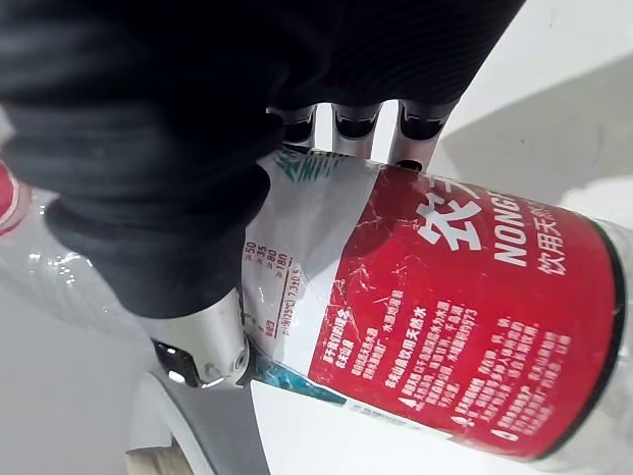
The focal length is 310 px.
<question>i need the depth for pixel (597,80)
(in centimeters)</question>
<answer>13.2</answer>
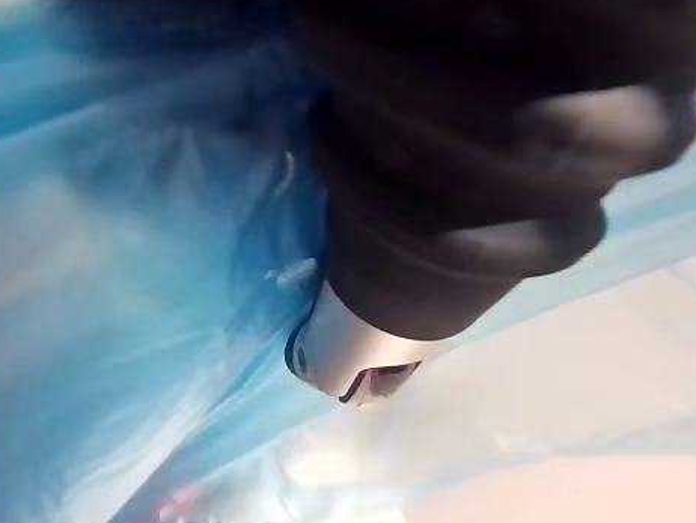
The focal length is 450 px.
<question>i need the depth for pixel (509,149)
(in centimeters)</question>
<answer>6.9</answer>
